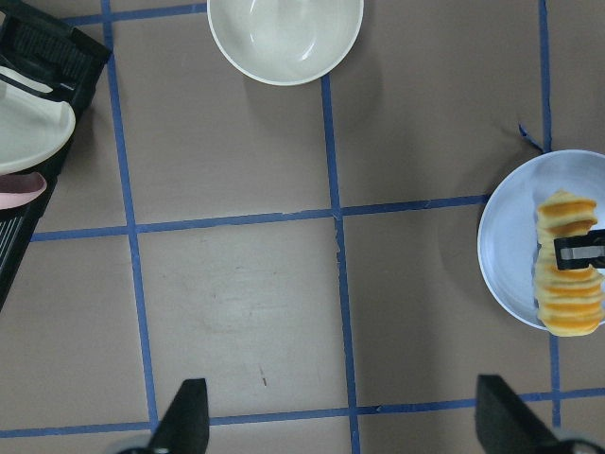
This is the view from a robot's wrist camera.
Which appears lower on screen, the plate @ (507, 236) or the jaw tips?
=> The jaw tips.
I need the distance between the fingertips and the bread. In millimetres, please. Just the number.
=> 400
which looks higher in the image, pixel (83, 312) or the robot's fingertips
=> Pixel (83, 312).
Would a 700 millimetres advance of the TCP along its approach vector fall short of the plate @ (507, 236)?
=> No.
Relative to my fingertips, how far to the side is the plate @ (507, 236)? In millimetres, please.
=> 215 right
